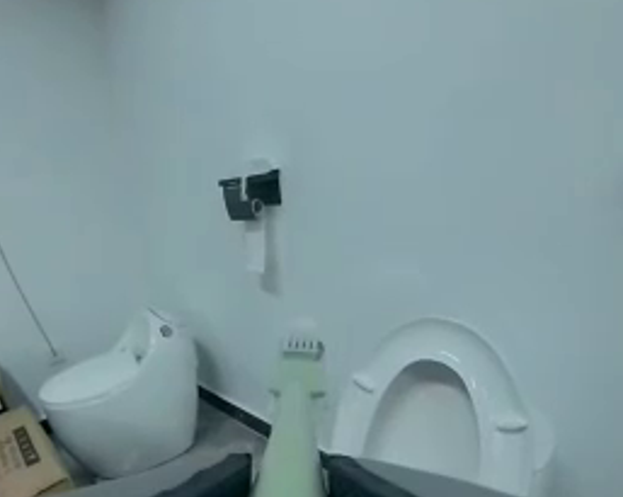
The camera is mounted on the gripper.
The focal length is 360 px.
Prompt: Estimate the real-world distance between the toilet at x=437, y=418 and the spot at x=221, y=287. (Unit: millimetres)
Response: 1049 millimeters

Prompt: distance from camera to the spot at x=35, y=73? (Unit: millimetres)
Response: 1476 millimeters

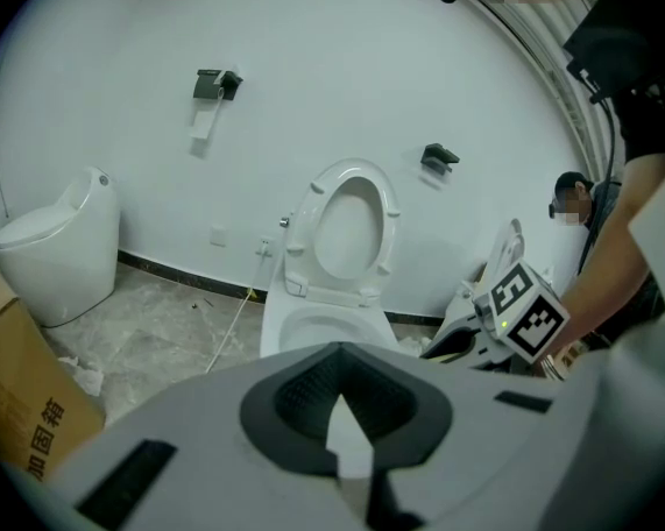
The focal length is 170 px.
Prompt: Estimate the real-world distance between the spot at x=322, y=204 and the white toilet seat at x=351, y=169. (Unit: millimetres)
Response: 142 millimeters

Prompt: distance from camera to the spot at x=374, y=397? (Unit: millimetres)
Response: 75 millimeters

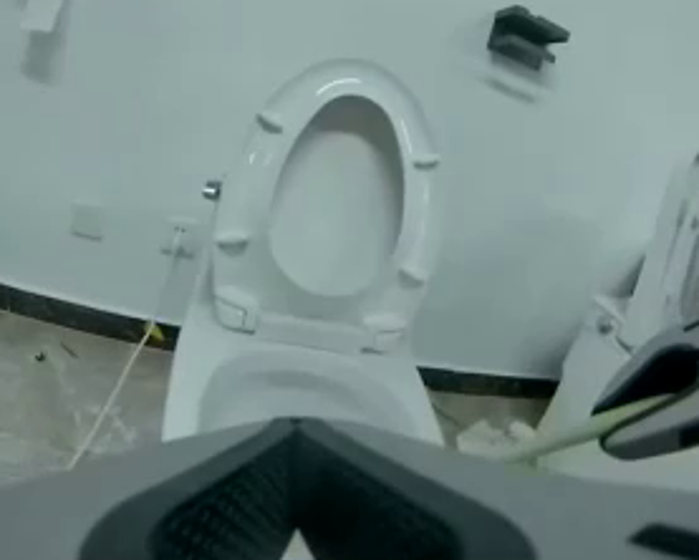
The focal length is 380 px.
Prompt: Estimate the real-world distance between the toilet at x=306, y=344 and the spot at x=374, y=44. (Unit: millimetres)
Response: 693 millimeters

Prompt: distance from camera to the toilet at x=306, y=344? (Unit: millimetres)
Response: 599 millimeters

